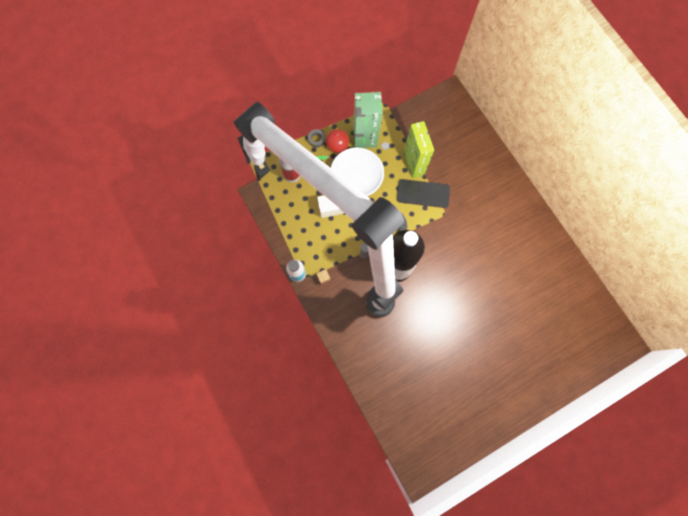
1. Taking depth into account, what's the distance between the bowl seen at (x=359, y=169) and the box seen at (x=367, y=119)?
roughly 0.18 m
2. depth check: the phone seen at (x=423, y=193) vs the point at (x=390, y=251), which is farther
The phone seen at (x=423, y=193), it's more distant.
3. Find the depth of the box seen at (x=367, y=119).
Looks like 1.37 m.
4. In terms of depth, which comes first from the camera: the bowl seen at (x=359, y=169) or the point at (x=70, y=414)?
The bowl seen at (x=359, y=169) is in front.
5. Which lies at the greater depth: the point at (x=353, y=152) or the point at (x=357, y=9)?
The point at (x=357, y=9) is the more distant one.
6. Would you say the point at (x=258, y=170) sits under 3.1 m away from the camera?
yes
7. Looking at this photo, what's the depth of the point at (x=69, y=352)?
Maybe 2.14 m.
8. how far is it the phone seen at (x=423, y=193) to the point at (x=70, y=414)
They're about 1.72 m apart.
